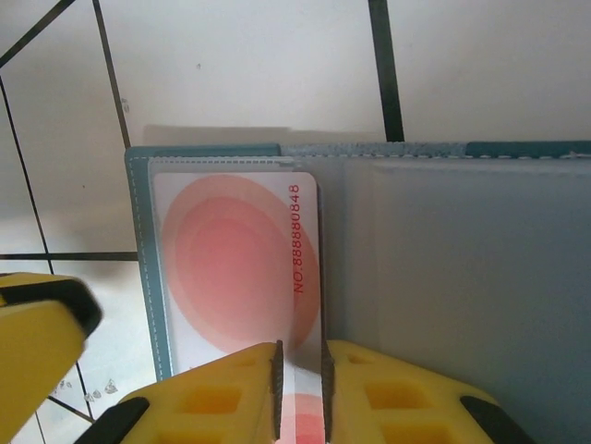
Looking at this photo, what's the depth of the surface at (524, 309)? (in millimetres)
It's 67 mm away.
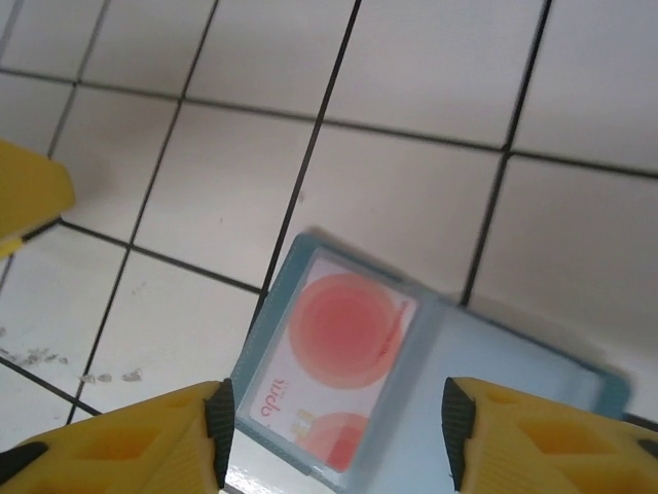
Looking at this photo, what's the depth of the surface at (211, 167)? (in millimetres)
It's 244 mm away.
